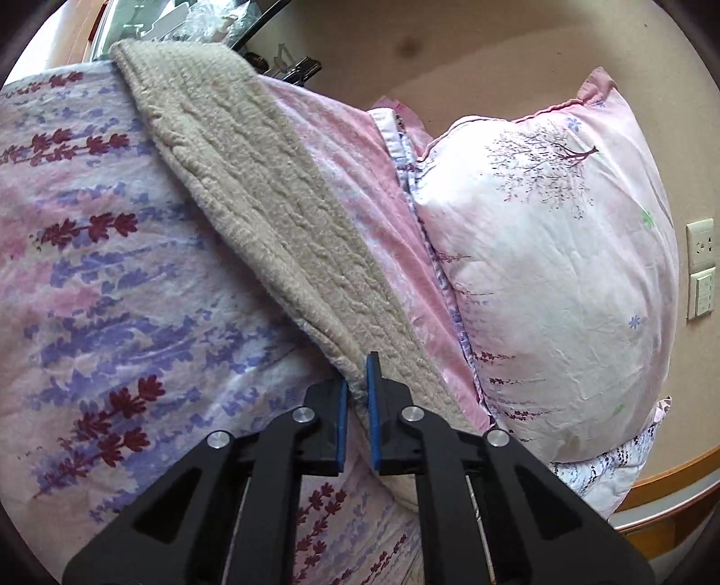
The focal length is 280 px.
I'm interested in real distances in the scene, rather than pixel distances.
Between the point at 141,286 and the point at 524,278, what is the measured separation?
0.895 feet

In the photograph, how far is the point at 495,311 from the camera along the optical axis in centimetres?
24.5

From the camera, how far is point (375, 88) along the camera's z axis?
0.377 metres

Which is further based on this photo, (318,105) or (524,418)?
(524,418)

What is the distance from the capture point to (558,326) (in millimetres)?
218

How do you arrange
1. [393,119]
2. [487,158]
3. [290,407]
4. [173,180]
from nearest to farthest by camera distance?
[173,180] < [290,407] < [487,158] < [393,119]

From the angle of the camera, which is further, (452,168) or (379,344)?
(452,168)

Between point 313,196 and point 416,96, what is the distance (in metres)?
0.357

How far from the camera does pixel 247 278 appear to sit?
0.107 meters

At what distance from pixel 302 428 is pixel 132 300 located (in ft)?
0.222

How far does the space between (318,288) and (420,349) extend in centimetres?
10.2

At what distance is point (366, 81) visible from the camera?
0.377 metres

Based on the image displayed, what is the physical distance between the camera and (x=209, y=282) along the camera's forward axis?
0.303 ft

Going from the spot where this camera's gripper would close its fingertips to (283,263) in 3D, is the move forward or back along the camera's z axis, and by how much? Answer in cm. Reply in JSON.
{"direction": "back", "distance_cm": 2.7}

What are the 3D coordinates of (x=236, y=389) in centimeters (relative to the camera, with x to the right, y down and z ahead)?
(-4.5, 3.6, 9.2)

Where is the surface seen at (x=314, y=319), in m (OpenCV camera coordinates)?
(-0.017, 0.010, 0.105)

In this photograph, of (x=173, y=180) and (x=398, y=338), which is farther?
(x=398, y=338)

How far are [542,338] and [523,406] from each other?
4.01 inches

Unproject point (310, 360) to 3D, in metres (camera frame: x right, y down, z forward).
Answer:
(-0.022, 0.031, 0.124)

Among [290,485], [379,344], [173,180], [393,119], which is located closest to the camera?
[290,485]

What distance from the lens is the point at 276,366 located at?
0.109 metres

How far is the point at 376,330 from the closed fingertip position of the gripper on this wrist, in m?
0.035

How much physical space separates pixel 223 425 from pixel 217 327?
0.036 metres

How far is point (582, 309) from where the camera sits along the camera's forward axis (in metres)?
0.205

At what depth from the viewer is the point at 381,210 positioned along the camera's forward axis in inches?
8.28

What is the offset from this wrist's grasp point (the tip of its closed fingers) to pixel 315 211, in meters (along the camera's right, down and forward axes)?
(-0.022, -0.078, 0.007)

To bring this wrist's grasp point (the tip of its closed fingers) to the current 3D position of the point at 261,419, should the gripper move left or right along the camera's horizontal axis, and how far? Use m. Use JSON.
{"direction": "left", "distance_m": 0.038}
